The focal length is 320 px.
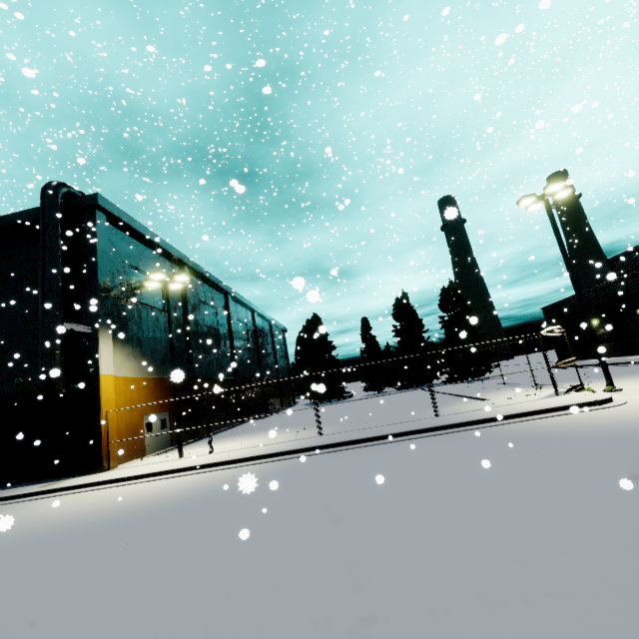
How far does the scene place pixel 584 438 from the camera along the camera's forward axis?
856 centimetres

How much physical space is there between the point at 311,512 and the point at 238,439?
617 inches

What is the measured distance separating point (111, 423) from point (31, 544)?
10.1m

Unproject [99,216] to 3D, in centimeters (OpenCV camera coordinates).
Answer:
(-1340, -629, 1945)

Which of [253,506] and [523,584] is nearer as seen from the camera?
[523,584]

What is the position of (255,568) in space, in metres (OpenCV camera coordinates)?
(-1.01, 3.89, 4.99)

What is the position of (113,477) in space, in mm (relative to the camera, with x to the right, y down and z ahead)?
(-8969, 6884, 13898)

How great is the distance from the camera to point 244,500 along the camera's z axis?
8469 mm

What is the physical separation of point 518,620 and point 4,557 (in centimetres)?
1056

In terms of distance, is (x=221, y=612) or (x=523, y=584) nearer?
(x=523, y=584)

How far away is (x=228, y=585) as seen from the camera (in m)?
4.63

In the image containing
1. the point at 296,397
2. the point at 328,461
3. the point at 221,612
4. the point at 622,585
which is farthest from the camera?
the point at 296,397

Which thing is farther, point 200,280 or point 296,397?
point 296,397

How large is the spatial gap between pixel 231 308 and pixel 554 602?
126 ft

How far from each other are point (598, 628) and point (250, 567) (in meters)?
4.35

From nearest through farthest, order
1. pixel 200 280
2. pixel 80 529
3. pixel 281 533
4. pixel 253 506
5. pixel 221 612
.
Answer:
1. pixel 221 612
2. pixel 281 533
3. pixel 253 506
4. pixel 80 529
5. pixel 200 280

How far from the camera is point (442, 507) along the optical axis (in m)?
5.95

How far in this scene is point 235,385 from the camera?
36.5 meters

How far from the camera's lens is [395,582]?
4035mm

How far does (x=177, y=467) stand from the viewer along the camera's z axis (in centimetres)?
1355

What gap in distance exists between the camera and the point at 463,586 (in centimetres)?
374

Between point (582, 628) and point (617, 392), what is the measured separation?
616 inches

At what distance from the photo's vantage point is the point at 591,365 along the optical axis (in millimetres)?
29250
